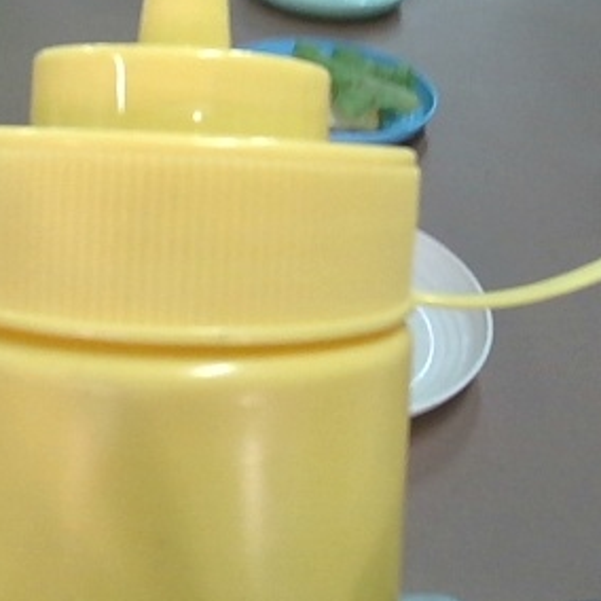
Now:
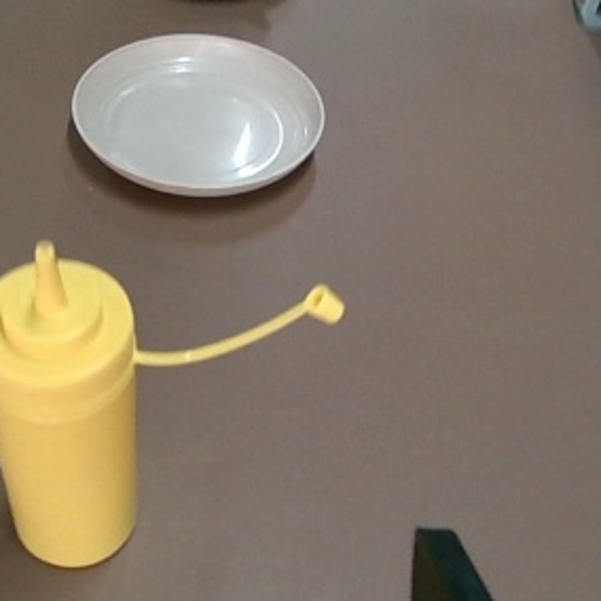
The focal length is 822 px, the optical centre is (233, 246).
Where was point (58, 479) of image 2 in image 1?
out of view
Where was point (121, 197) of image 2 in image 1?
hidden
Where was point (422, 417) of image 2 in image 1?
out of view
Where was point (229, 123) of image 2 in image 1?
hidden
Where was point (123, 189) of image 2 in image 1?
hidden
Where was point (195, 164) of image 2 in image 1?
hidden
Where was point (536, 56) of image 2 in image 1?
out of view
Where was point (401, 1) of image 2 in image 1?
[556, 170]
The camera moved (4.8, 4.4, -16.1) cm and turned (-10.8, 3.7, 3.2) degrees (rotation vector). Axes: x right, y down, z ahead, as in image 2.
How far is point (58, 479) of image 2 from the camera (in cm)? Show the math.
In image 1: out of view, so can't triangulate
Estimated depth ≈ 33.9 cm
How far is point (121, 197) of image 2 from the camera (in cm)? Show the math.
In image 1: hidden, so can't triangulate
Estimated depth ≈ 59.8 cm
